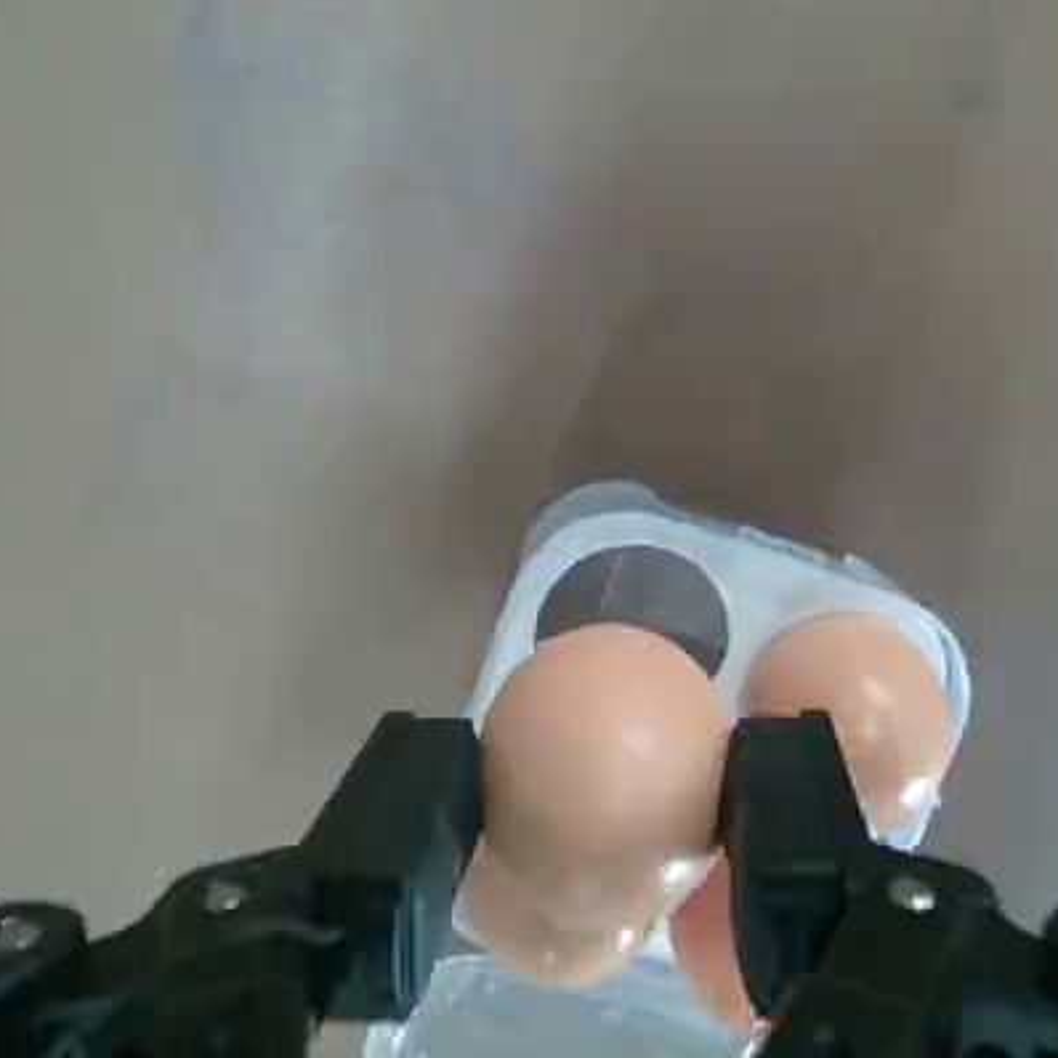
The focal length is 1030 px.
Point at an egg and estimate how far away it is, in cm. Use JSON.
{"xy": [851, 665], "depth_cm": 20.1}
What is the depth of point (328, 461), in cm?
22.5
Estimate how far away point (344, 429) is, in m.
0.225
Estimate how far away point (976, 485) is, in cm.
24.8
